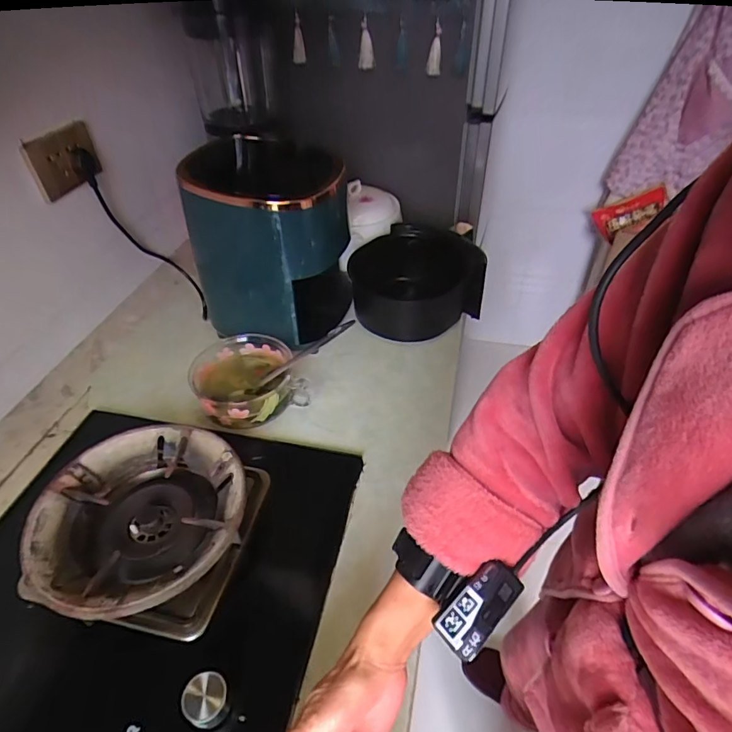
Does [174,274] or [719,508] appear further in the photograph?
[174,274]

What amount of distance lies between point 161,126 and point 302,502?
756 mm

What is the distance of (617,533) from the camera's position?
238mm

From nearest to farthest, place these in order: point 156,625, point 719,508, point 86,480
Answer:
point 719,508 → point 156,625 → point 86,480

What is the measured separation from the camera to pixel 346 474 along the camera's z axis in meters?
1.00

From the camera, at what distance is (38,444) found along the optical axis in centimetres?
68.2

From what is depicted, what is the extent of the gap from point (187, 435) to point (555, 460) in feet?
1.49

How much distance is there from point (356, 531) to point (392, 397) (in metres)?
0.23

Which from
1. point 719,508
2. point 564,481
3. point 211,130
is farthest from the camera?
point 211,130

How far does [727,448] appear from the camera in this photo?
18.1 cm

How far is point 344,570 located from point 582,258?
5.843ft

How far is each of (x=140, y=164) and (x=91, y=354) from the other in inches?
13.58

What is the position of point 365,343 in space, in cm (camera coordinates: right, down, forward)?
(-0.1, -3.9, 82.2)

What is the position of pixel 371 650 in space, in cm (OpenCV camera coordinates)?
(0.5, 21.9, 36.6)

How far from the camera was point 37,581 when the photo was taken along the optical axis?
1.570 feet

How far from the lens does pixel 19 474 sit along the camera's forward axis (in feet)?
2.11

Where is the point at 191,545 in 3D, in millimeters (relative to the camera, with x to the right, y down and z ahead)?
(-201, 208, 548)

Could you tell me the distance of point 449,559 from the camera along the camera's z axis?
354mm

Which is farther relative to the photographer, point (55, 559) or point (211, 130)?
point (211, 130)

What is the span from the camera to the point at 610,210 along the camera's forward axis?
144.0 cm

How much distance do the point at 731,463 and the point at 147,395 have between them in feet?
2.41

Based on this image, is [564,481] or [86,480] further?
[86,480]

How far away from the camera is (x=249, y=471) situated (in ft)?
2.01
